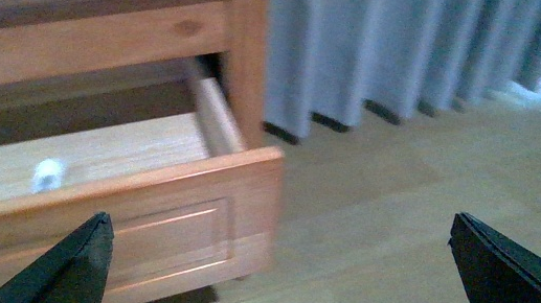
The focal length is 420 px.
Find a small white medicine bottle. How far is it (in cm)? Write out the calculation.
Position in the image: (47, 176)
Endpoints: (34, 175), (63, 175)
Size in the image = 63 - 34 = 29 px
Physical size ≈ 2.9 cm
Distance from the camera = focal length × physical size / size in the image = 420 × 2.9 / 29 = 42.0 cm
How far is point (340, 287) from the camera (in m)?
0.67
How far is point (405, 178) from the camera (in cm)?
87.3
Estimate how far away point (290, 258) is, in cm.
70.7
